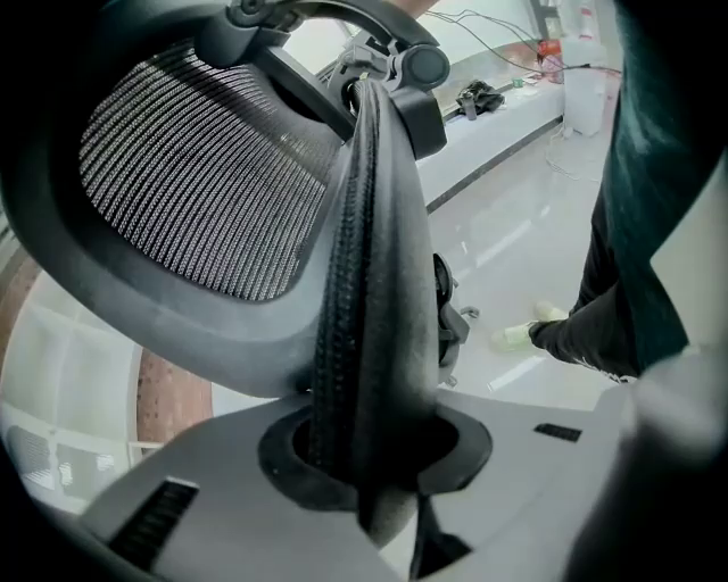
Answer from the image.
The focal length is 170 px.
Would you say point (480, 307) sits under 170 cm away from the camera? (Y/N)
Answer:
Y.
